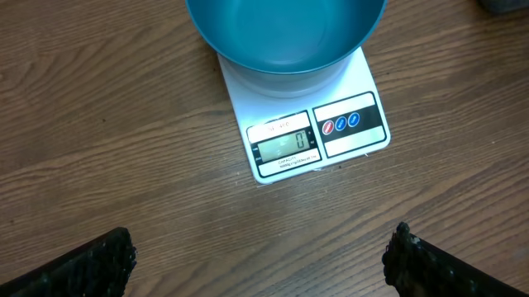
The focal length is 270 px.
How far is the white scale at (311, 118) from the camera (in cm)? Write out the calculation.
Actual span ≈ 15.0 cm
Opposite edges: (237, 121), (372, 80)
Span in the image = √((372 - 237)² + (121 - 80)²) = 141 px
Distance from the camera = focal length × actual span / span in the image = 270 × 15.0 / 141 = 28.7 cm
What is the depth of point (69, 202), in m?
0.295
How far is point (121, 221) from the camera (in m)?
0.292
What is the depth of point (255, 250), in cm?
28.6
